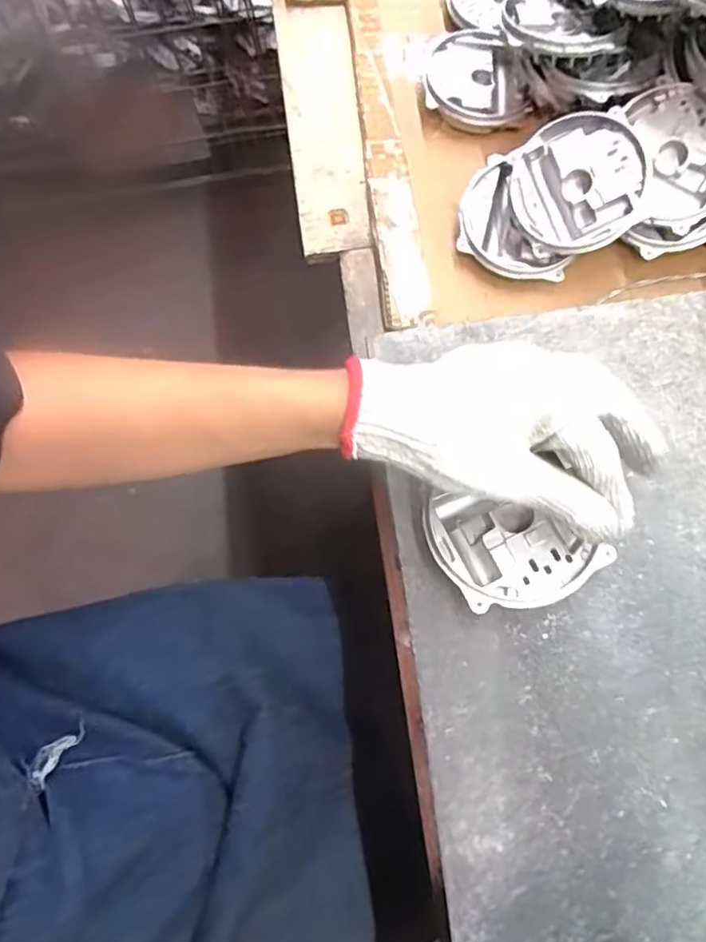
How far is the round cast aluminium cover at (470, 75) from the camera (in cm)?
58.6
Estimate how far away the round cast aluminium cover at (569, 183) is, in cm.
50.1
